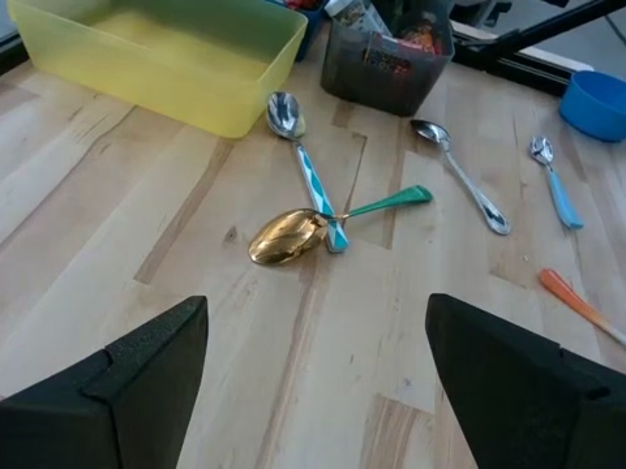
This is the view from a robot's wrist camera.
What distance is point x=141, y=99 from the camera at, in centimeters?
~40.0 centimeters
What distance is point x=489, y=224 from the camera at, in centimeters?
~41.8 centimeters
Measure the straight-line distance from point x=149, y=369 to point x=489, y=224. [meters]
~0.402 meters
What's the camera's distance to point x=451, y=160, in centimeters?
~47.1 centimeters
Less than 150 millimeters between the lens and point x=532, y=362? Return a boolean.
true
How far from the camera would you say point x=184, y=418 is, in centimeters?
~8.6 centimeters
